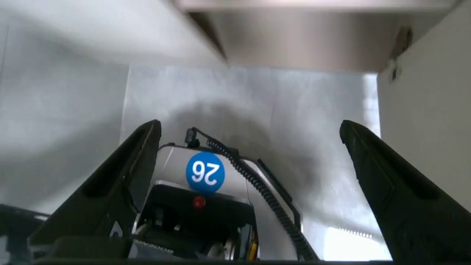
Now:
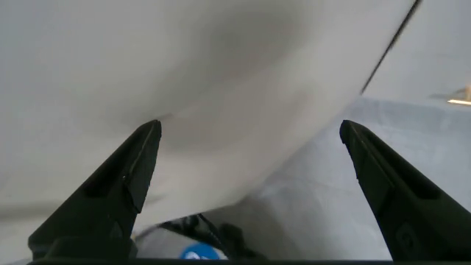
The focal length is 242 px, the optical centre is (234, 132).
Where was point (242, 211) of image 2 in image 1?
hidden
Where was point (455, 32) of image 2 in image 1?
out of view
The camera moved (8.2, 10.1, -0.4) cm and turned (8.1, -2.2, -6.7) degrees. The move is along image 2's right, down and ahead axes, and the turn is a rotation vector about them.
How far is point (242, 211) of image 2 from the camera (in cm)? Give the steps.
In image 1: hidden, so can't triangulate
Estimated depth ~ 73.5 cm
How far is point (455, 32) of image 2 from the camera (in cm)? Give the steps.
In image 1: out of view, so can't triangulate
Estimated depth ~ 28.8 cm
